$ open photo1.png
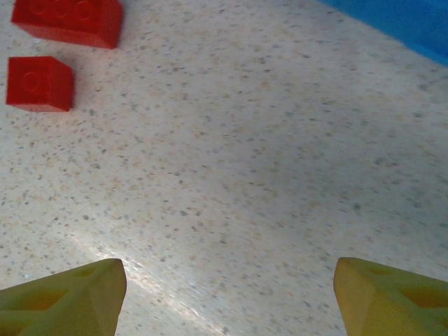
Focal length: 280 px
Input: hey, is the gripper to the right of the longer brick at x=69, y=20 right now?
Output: Yes.
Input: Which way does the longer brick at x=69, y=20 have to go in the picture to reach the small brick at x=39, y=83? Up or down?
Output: down
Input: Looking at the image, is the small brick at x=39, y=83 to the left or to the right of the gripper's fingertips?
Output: left
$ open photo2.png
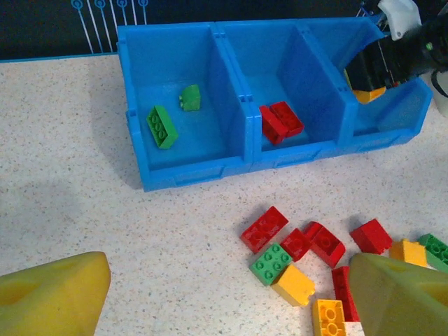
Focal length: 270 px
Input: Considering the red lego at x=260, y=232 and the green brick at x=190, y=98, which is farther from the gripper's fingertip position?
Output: green brick
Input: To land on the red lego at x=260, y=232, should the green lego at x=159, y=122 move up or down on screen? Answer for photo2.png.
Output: down
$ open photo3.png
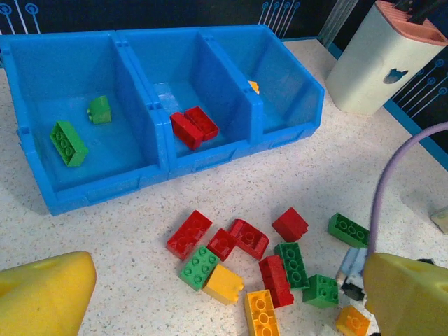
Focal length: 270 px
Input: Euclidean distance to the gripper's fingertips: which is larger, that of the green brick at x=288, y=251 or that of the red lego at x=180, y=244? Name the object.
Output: green brick
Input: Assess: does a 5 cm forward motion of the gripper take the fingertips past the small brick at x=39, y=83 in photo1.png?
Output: No.
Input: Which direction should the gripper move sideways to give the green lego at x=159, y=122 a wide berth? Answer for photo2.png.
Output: right
